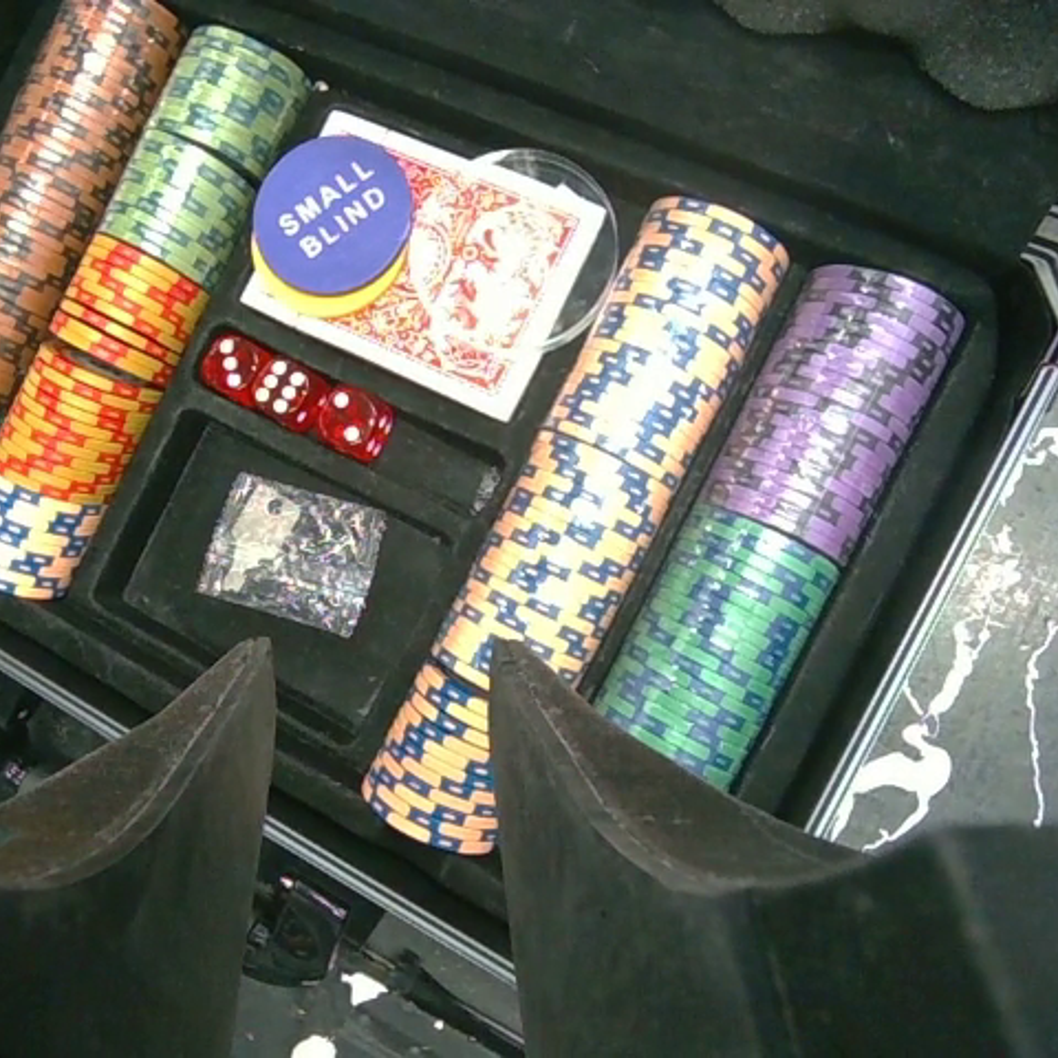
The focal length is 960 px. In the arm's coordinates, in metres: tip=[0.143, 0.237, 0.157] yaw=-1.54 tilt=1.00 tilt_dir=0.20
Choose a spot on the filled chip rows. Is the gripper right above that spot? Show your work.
Filled chip rows: pixel (38, 210)
Where the gripper would land: (501, 652)
Error right in the image ~ -0.130 m
Error up in the image ~ 0.134 m
Image right, in the arm's axes = (cos(yaw), sin(yaw)) = (cos(-1.54), sin(-1.54)) = (0.031, -1.000)
Image up, in the arm's axes = (-sin(yaw), cos(yaw)) = (1.000, 0.031)
Move = error right * image right + error up * image up = -0.130 * (0.031, -1.000) + 0.134 * (1.000, 0.031) = (0.130, 0.134) m
New position = tip + move = (0.143, 0.237) + (0.130, 0.134) = (0.273, 0.371) m
Length of the move = sqrt(0.130**2 + 0.134**2) = 0.187 m
Lined up (within 0.02 m)? 0.187 >= 0.02, so no
